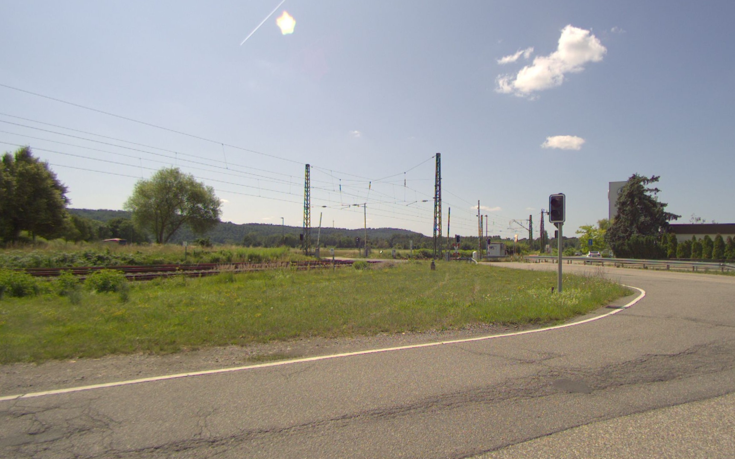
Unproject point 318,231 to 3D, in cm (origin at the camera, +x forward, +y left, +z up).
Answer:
(5233, 607, -23)

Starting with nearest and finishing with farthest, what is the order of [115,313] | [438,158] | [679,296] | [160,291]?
1. [115,313]
2. [679,296]
3. [160,291]
4. [438,158]

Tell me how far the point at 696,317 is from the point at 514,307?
146 inches

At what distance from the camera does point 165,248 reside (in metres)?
38.0

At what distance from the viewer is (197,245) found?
39.6 m

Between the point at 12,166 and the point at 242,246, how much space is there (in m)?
19.9

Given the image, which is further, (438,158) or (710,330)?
(438,158)

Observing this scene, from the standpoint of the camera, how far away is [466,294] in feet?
40.6

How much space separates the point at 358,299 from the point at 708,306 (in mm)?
8481

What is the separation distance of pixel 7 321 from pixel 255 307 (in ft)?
14.3

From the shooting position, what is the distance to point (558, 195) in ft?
38.8

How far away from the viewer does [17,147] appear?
35875mm

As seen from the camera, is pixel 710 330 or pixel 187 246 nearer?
pixel 710 330

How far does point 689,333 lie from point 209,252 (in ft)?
126

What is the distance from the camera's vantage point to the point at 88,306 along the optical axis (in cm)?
1018

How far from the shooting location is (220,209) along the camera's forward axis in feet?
228

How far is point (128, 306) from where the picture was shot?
10010 mm

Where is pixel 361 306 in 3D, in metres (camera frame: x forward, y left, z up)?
(9.74, 0.13, -1.73)

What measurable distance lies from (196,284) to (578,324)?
1556cm

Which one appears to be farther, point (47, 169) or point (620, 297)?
point (47, 169)

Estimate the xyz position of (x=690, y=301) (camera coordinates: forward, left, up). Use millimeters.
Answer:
(10580, -8447, -1812)

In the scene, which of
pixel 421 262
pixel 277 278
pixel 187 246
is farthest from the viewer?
pixel 187 246

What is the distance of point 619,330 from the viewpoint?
7124mm
